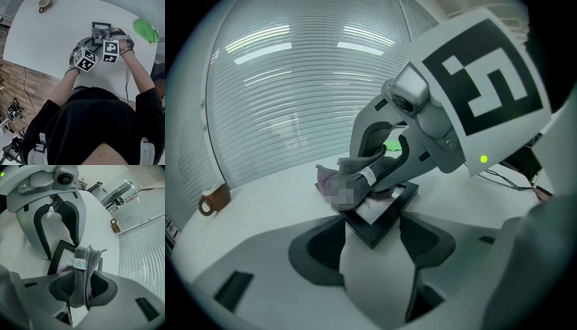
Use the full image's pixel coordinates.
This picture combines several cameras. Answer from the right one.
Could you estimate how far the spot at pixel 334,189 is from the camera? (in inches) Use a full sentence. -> The spot at pixel 334,189 appears at a camera distance of 4.7 inches.
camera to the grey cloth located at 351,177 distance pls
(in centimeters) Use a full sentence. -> Relative to the camera, the grey cloth located at 351,177 sits at a depth of 11.8 centimeters.
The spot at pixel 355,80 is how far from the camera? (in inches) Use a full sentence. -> The camera sees the spot at pixel 355,80 at a depth of 13.3 inches.
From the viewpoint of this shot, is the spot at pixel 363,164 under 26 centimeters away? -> yes
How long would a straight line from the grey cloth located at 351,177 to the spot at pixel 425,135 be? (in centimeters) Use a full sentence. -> A straight line from the grey cloth located at 351,177 to the spot at pixel 425,135 would be 9.8 centimeters long.
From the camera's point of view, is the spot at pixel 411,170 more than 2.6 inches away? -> yes
